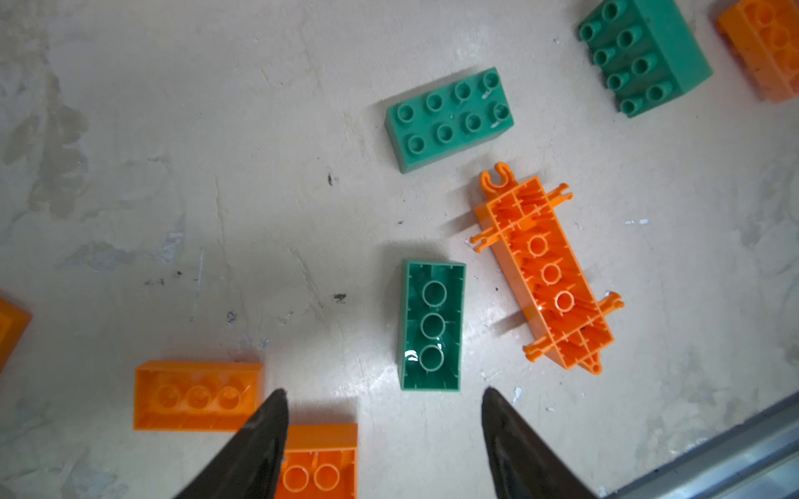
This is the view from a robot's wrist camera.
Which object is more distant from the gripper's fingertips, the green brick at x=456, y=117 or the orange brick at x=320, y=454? green brick
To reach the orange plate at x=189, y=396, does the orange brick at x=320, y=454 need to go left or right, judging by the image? left
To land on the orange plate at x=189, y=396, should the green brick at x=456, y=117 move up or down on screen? down
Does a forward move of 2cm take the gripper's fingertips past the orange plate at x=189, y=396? no
